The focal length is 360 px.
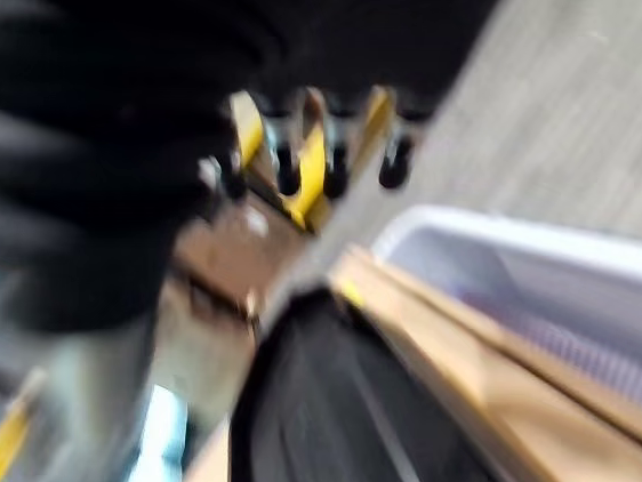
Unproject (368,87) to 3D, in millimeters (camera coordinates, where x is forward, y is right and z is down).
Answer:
(89, 11, -37)

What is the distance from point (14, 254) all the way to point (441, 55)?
0.320 ft

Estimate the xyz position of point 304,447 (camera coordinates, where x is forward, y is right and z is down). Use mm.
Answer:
(189, -9, 110)

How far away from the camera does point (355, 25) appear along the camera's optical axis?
0.069 m

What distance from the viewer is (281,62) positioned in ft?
0.233

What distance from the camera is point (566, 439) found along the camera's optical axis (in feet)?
0.471

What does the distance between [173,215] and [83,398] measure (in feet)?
0.426

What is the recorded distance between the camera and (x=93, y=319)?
91 millimetres

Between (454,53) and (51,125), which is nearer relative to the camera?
(51,125)

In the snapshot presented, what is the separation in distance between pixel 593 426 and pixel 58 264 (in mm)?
186

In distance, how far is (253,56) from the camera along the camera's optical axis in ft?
0.206

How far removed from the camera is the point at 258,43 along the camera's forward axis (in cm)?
6.1

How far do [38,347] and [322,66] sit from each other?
95 millimetres

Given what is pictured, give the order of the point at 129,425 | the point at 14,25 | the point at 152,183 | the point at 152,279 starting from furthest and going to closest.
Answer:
the point at 129,425, the point at 152,279, the point at 152,183, the point at 14,25

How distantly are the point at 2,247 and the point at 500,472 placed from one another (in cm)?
15.9

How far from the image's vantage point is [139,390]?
0.552 feet

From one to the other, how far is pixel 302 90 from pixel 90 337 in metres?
0.086

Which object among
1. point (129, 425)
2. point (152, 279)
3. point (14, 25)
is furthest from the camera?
point (129, 425)

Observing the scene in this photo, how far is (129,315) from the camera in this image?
0.311 feet

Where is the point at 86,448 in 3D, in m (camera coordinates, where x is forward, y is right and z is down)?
(0.209, -0.147, 0.130)

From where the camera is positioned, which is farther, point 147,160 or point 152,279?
point 152,279

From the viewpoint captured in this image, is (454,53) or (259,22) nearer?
(259,22)

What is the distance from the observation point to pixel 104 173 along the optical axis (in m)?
0.059
